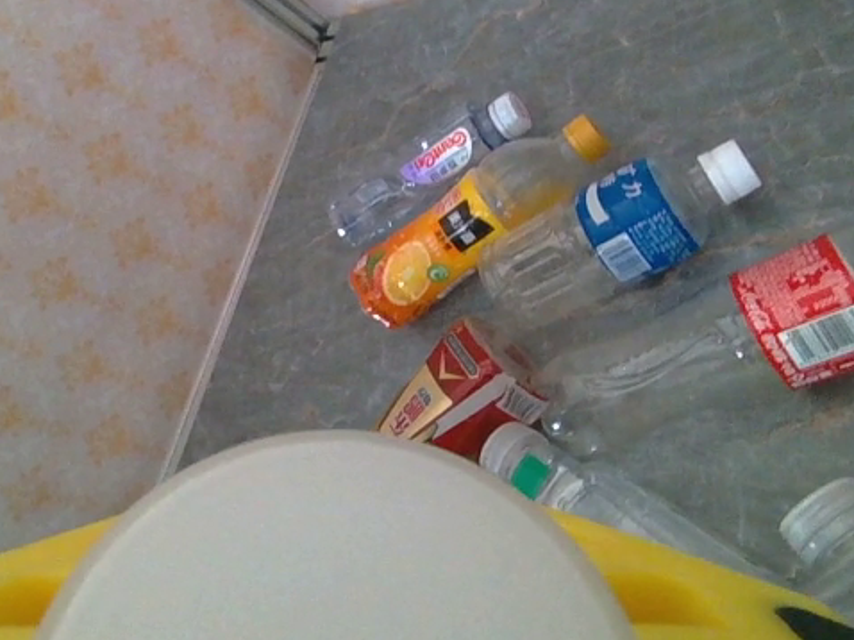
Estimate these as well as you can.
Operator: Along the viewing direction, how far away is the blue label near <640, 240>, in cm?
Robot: 38.4
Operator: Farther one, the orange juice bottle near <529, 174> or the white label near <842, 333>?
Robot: orange juice bottle
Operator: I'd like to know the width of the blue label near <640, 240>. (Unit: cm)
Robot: 4.5
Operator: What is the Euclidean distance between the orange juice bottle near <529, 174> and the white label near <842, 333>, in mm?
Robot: 203
